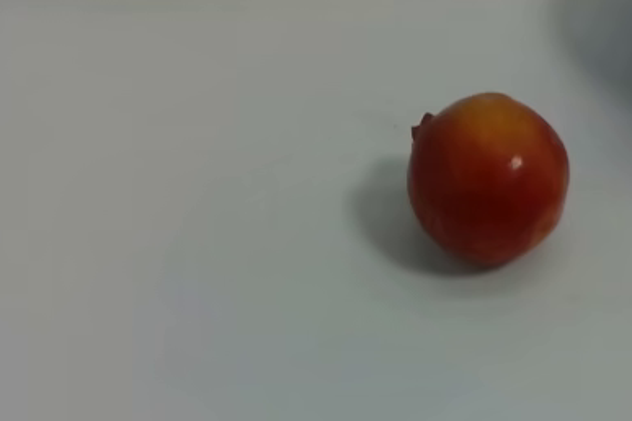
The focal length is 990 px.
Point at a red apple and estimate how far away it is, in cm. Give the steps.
Pixel: (487, 160)
Endpoints: (488, 93), (488, 265)
Apparent span = 265 - 93 = 172 px
True span ≈ 7.7 cm
Depth = focal length * true span / apparent span = 990 * 7.7 / 172 = 44.3 cm
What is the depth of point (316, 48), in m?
0.576
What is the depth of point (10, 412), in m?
0.410
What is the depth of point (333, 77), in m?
0.558
